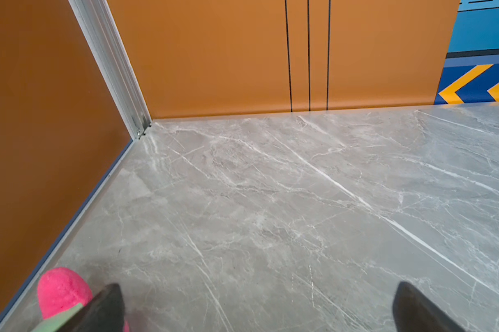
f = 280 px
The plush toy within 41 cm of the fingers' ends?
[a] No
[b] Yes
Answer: b
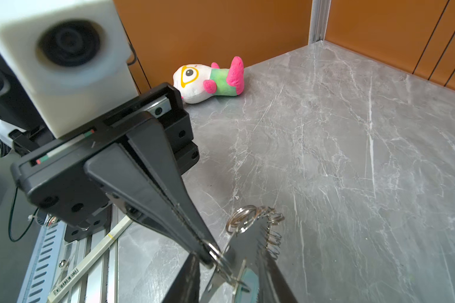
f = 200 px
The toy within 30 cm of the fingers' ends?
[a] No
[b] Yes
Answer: a
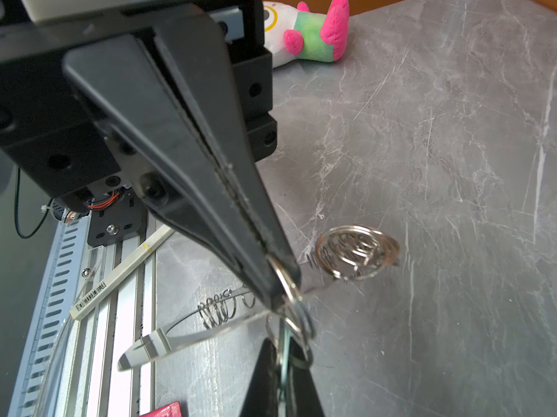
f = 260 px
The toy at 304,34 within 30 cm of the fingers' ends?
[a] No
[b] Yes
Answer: a
